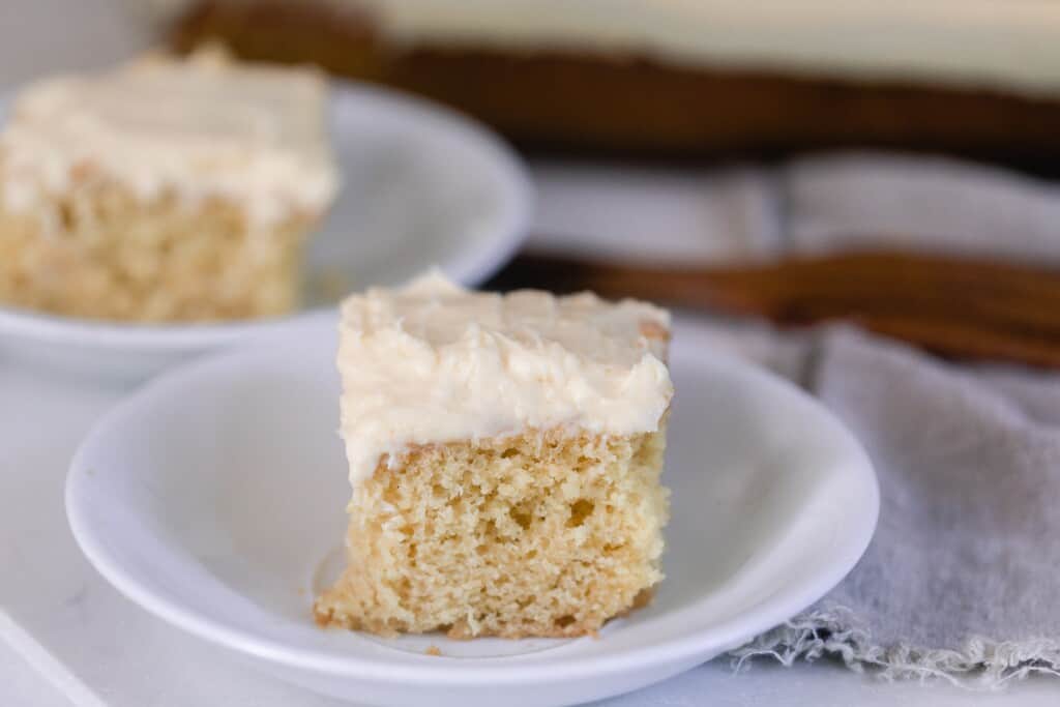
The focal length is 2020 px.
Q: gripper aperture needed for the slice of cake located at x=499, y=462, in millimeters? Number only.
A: 63
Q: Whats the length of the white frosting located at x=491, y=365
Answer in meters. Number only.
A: 0.060
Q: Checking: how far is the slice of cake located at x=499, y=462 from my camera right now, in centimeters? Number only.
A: 38.0
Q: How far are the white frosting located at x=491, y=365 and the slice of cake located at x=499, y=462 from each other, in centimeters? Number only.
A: 1.8
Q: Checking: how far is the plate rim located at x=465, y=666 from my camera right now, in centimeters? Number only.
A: 34.5
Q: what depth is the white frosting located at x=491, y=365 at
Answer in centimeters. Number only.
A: 37.7
